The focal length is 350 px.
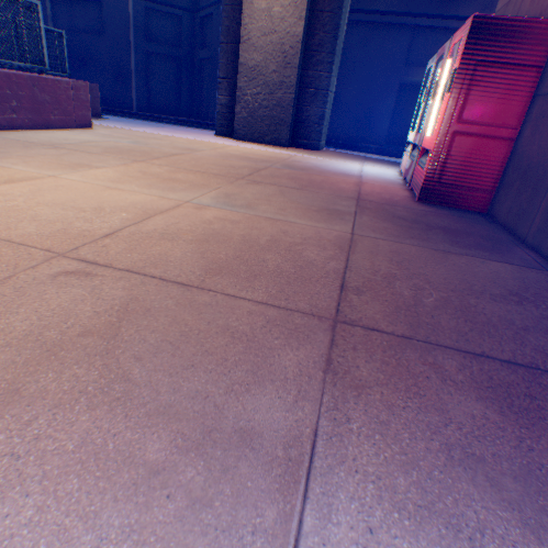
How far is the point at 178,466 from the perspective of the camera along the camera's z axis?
2.95ft

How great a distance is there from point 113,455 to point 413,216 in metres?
3.69

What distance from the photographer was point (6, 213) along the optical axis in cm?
239

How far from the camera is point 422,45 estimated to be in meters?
17.3

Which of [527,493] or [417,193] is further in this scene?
[417,193]

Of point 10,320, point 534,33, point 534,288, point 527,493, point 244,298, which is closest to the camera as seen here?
point 527,493

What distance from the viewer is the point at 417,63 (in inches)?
695

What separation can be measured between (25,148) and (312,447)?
18.1 feet

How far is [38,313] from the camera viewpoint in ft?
4.62

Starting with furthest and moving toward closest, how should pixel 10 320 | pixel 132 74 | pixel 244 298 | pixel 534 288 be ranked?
pixel 132 74 > pixel 534 288 > pixel 244 298 > pixel 10 320

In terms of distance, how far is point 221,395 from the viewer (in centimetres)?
114

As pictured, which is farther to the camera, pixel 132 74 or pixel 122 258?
pixel 132 74

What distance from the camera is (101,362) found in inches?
47.3

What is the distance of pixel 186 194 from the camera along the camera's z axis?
3.49m

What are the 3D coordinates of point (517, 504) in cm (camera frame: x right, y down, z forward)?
(64, 61, 94)

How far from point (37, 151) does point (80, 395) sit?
4866 millimetres

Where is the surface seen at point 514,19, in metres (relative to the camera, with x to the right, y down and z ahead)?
(2.52, -2.67, 3.77)

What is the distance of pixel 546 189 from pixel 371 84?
17673 mm

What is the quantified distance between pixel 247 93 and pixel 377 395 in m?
9.28

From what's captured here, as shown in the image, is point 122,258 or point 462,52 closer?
point 122,258

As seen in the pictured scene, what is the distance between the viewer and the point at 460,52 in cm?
403

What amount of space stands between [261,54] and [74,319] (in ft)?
29.7

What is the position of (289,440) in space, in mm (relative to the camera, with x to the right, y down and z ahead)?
(43, 485, 1018)
